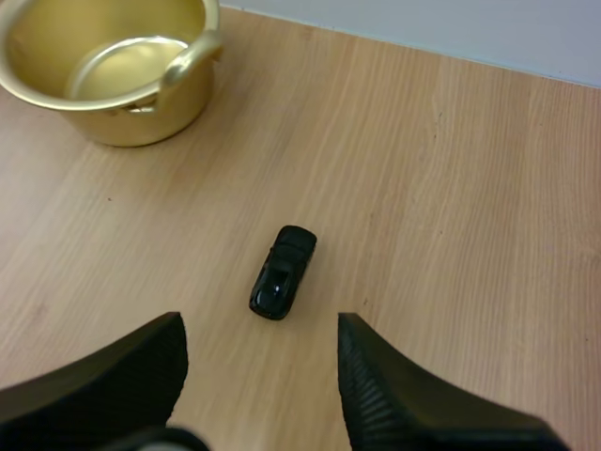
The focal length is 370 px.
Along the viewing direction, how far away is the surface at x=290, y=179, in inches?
11.4 inches
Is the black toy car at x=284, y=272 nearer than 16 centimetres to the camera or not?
No
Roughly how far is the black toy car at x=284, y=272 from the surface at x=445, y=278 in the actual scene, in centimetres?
11.4 centimetres
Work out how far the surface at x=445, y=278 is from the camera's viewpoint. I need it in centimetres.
25.6 centimetres
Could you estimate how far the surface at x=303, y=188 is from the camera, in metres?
0.286 metres
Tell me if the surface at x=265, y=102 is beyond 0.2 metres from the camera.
Yes
